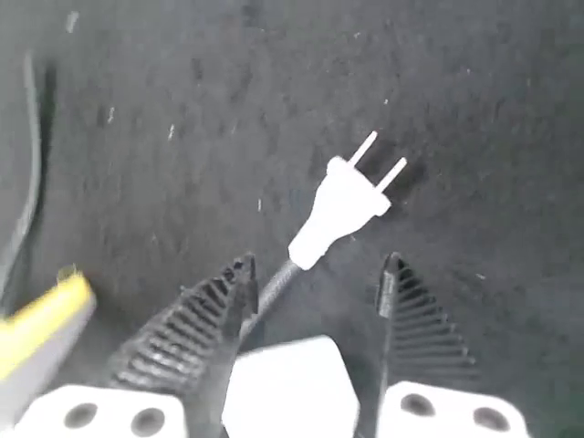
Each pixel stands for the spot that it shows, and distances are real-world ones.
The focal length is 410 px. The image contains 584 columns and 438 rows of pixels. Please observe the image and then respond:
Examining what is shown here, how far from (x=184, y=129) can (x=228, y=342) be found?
0.305ft

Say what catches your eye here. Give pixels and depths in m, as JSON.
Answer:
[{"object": "black counter", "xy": [474, 91], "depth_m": 0.134}]

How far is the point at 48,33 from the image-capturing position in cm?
17.4

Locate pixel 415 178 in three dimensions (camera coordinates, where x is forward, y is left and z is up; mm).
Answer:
(143, -44, 12)

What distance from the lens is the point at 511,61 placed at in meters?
0.130

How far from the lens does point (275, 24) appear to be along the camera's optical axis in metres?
0.148

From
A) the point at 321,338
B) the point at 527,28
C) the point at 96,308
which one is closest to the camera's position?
the point at 527,28

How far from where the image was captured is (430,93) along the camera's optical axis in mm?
138

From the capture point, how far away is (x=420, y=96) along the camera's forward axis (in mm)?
139

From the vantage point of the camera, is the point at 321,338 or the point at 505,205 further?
the point at 321,338

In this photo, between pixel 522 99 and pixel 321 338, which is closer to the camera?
pixel 522 99

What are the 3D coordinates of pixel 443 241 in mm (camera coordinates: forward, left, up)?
(143, -54, -10)

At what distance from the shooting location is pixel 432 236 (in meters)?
0.144

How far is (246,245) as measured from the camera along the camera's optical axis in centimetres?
16.4

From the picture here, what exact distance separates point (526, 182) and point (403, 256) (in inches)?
1.81

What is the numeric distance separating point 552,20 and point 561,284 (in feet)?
0.272

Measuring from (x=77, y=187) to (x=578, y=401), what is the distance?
0.209m

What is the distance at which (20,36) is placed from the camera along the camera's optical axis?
0.585ft
